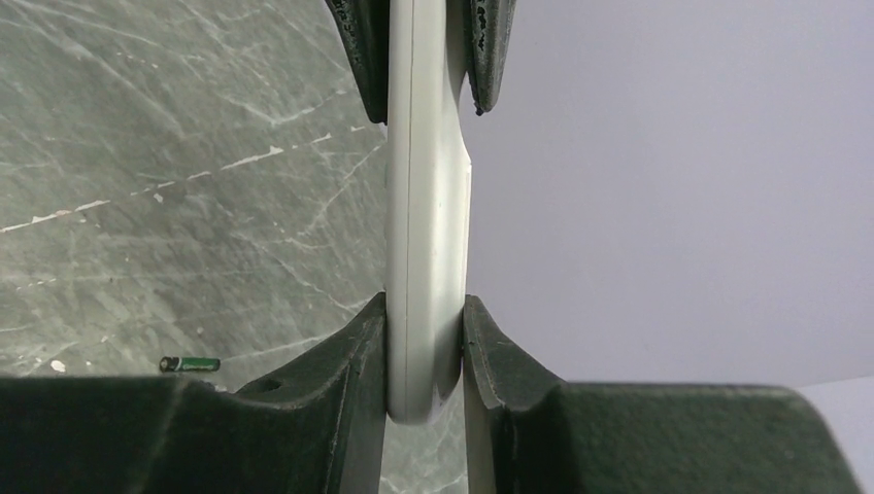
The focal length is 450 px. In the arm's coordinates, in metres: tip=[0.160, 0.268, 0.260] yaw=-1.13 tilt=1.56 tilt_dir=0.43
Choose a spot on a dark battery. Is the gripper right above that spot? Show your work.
Dark battery: at (195, 365)
Where the gripper would land: (56, 425)
Error right in the picture ≈ 0.061 m
Error up in the picture ≈ 0.060 m
Picture right, in the arm's axes = (cos(yaw), sin(yaw)) = (cos(-1.13), sin(-1.13)) = (0.427, -0.904)
Picture up, in the arm's axes = (-sin(yaw), cos(yaw)) = (0.904, 0.427)
Move = error right * picture right + error up * picture up = 0.061 * (0.427, -0.904) + 0.060 * (0.904, 0.427) = (0.080, -0.030) m
Target = tip + move = (0.160, 0.268) + (0.080, -0.030) = (0.240, 0.238) m
Length of the move = sqrt(0.080^2 + (-0.030)^2) = 0.085 m
Lined up (within 0.02 m)? 0.085 >= 0.02, so no
